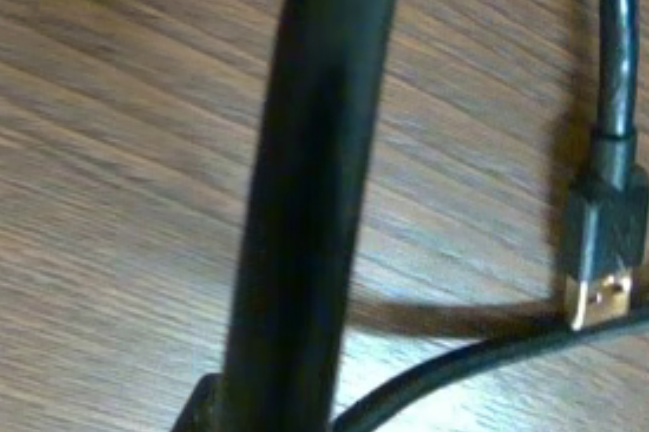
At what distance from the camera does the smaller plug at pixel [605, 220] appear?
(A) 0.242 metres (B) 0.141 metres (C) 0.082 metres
(B) 0.141 metres
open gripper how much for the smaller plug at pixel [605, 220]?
0.016 metres.
